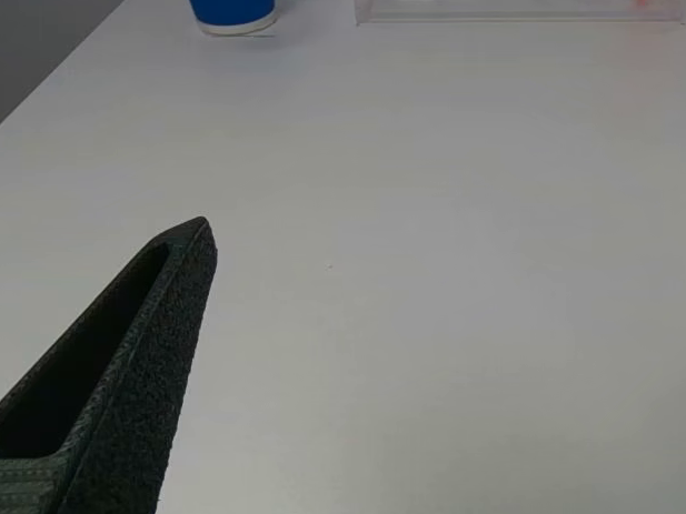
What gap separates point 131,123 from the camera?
44.8 centimetres

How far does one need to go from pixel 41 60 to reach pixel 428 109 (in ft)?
1.943

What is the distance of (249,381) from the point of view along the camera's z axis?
0.281 meters

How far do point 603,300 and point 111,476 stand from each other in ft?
0.797

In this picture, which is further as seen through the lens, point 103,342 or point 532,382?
point 532,382

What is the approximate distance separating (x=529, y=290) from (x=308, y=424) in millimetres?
109

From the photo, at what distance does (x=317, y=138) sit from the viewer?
412mm

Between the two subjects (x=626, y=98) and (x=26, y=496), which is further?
(x=626, y=98)

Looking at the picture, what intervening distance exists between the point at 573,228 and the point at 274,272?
13.9 centimetres

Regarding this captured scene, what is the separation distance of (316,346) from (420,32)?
0.976 feet

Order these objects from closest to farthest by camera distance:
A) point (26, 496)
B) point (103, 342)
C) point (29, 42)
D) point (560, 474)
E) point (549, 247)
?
point (26, 496), point (103, 342), point (560, 474), point (549, 247), point (29, 42)

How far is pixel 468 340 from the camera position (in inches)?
11.09

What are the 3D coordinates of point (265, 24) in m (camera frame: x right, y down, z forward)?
(-0.055, -0.172, 0.543)

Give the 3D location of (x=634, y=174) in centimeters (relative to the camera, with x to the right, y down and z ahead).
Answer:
(15.0, -4.2, 35.2)

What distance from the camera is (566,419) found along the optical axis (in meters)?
0.247

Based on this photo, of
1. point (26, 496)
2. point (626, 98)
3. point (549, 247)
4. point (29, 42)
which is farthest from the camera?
point (29, 42)

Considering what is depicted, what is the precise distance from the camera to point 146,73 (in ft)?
1.633

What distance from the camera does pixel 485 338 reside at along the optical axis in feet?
0.921

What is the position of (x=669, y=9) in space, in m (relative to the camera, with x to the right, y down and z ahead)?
(0.237, -0.181, 0.492)

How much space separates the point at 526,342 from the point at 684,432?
0.068m

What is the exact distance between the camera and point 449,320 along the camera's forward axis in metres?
0.291

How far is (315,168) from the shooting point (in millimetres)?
388
